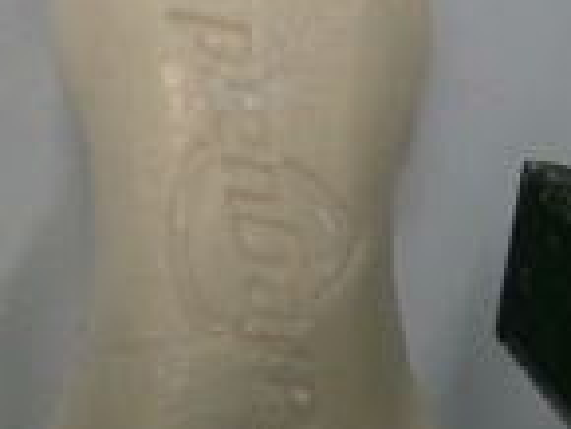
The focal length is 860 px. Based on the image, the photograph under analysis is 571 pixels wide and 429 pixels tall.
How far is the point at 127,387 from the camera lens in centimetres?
10.1

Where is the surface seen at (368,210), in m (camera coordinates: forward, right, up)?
(0.105, 0.009, 0.000)

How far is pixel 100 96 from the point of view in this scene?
0.10 m

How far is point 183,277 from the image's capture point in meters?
0.10

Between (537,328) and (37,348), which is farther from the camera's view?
(37,348)

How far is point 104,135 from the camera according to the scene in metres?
0.10

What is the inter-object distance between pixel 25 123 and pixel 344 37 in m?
0.05

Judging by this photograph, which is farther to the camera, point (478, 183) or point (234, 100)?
point (478, 183)

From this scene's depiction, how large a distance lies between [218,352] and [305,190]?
0.02 meters

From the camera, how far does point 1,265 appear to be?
5.01 inches

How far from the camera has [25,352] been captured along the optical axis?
4.98 inches

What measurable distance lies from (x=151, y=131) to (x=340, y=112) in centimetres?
2.3

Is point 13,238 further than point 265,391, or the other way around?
point 13,238

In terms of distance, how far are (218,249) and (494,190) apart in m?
0.06

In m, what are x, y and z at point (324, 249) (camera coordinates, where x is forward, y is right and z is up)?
(0.102, 0.004, -0.004)

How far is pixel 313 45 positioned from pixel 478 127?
4.6 centimetres

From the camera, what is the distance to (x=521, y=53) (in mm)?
142

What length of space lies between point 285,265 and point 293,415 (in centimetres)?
1.7

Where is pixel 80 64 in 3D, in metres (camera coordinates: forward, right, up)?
(0.107, -0.026, 0.019)

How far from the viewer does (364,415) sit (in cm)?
10.2

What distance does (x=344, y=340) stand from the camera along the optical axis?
0.10 m
